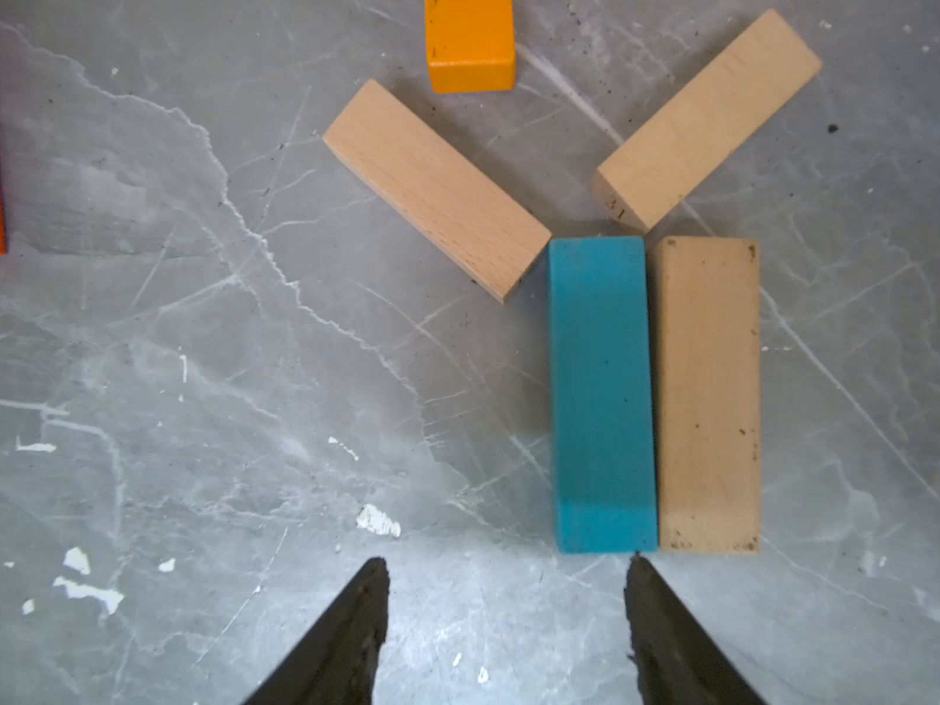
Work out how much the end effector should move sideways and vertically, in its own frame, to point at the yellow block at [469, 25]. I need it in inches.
0.4 in to the left and 4.7 in up
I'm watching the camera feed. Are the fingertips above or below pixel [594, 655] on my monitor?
above
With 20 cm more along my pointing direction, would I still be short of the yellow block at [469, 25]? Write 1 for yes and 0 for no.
0
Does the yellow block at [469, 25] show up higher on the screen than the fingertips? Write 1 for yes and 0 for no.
1
